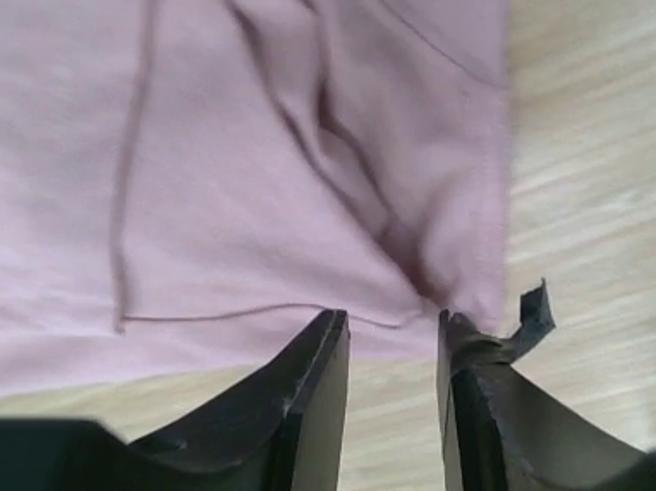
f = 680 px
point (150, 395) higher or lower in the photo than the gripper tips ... lower
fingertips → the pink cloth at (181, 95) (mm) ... 108
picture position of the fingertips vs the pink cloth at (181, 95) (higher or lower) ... lower
